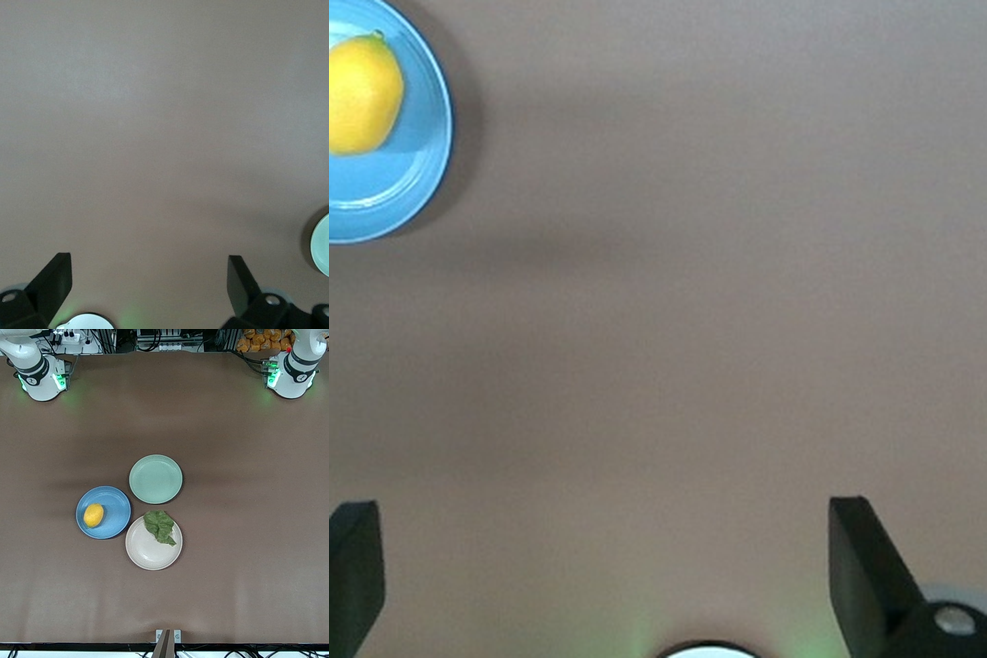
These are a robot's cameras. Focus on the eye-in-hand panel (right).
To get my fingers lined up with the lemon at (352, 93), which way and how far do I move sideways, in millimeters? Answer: 193 to the left
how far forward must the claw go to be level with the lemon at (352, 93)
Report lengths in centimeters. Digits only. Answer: 36.8
